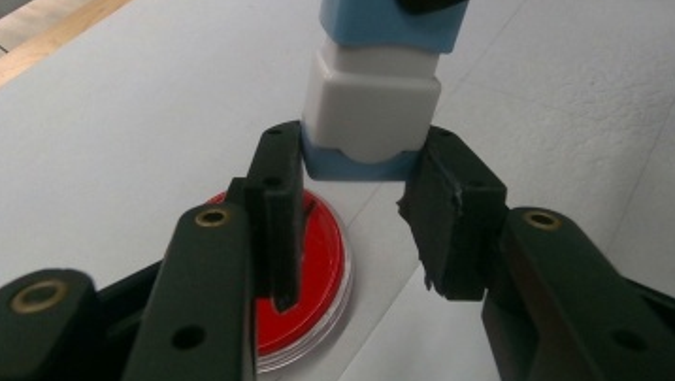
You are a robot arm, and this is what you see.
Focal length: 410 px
<question>what depth is the spot at (x=489, y=219) at
Roughly is fine. Don't use digits.</question>
<answer>eight centimetres</answer>
<question>what depth is the spot at (x=451, y=217) at
Roughly is fine. Don't use digits.</question>
<answer>eight centimetres</answer>
<question>what depth is the spot at (x=638, y=261) at
Roughly is fine. Don't use digits.</question>
<answer>fifteen centimetres</answer>
<question>what depth is the spot at (x=604, y=4) at
Roughly is fine. Don't use digits.</question>
<answer>twenty-five centimetres</answer>
<question>what depth is the spot at (x=61, y=242) at
Roughly is fine. Don't use digits.</question>
<answer>twenty centimetres</answer>
<question>what depth is the spot at (x=557, y=2) at
Roughly is fine. Don't use digits.</question>
<answer>twenty-six centimetres</answer>
<question>Judging from the image, how far is the spot at (x=451, y=217) from the spot at (x=61, y=242)? Roughly is fine. Don't use digits.</question>
<answer>twenty centimetres</answer>
